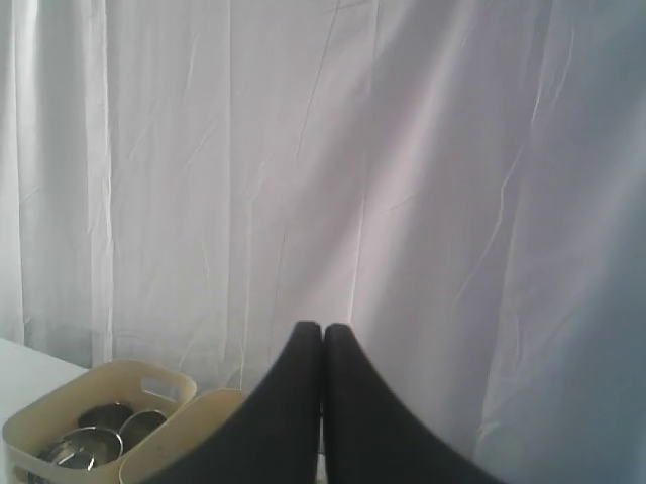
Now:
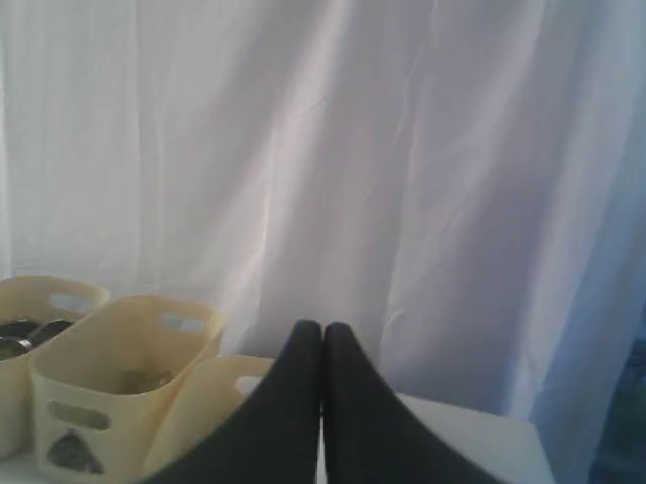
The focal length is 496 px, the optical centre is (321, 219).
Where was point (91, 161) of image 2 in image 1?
[186, 242]
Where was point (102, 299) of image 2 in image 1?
[189, 392]
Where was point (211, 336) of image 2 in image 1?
hidden
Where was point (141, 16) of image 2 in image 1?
[237, 110]
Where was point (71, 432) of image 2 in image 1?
out of view
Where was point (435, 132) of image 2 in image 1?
[539, 233]
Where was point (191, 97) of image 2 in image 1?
[281, 185]
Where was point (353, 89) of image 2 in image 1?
[446, 184]
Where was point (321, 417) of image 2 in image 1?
on the gripper
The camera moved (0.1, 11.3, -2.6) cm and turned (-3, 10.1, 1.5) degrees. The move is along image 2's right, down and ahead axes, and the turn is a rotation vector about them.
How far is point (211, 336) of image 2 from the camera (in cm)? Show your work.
Same point in image 1: hidden, so can't triangulate
Depth ≈ 76.8 cm
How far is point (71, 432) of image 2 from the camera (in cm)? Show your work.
Same point in image 1: out of view, so can't triangulate
Depth ≈ 56.8 cm
